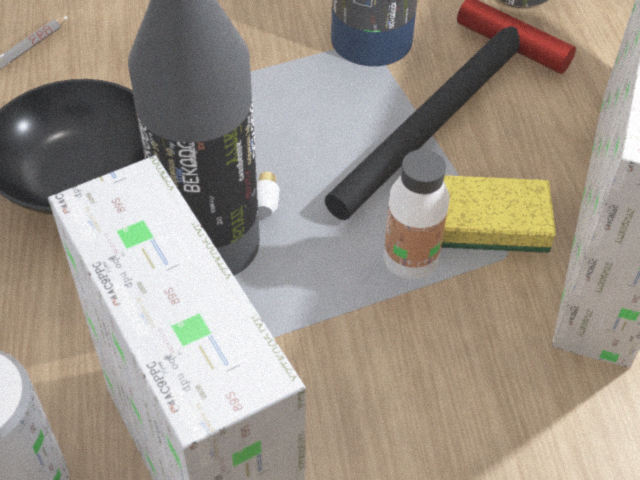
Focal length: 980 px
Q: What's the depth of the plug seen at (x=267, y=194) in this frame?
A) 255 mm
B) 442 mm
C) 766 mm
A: C
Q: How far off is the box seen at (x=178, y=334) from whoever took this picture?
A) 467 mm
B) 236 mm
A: A
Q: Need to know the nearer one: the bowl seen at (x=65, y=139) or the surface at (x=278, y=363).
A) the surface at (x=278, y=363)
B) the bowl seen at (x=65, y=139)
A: A
